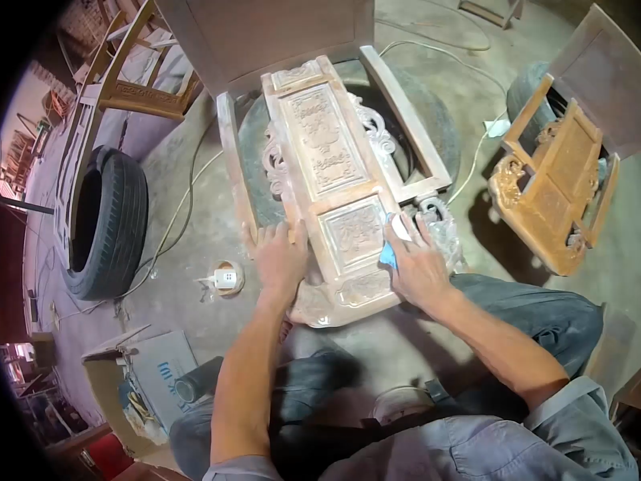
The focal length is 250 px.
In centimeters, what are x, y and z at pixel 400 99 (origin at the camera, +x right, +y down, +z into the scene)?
(16.3, -31.3, 45.7)

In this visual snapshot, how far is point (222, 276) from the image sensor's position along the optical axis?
0.628m

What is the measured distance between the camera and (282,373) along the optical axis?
42.9 cm

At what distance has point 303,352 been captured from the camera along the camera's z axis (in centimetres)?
55.3

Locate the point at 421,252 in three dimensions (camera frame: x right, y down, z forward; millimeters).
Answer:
(157, 19, 362)

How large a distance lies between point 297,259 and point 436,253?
0.232m

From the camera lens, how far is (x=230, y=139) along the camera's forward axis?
1.599 ft

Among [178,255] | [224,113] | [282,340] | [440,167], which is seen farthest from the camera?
[178,255]

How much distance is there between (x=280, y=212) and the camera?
49.2cm

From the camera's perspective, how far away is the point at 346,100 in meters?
0.466

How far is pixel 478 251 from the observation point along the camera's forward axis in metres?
0.598

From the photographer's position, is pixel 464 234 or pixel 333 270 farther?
pixel 464 234

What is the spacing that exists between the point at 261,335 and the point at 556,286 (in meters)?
0.833

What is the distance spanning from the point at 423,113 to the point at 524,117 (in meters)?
0.322

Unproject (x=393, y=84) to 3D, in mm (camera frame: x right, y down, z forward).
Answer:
(151, -358, 460)

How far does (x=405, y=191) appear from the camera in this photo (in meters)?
0.440

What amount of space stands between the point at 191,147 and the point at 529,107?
110.1 cm

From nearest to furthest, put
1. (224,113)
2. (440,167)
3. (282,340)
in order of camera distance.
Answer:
(440,167) → (224,113) → (282,340)

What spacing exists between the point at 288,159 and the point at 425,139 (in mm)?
283

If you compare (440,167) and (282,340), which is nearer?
(440,167)

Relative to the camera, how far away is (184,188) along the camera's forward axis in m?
0.733

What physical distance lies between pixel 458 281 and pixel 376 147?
34.3 cm

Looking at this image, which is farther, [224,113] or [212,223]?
[212,223]
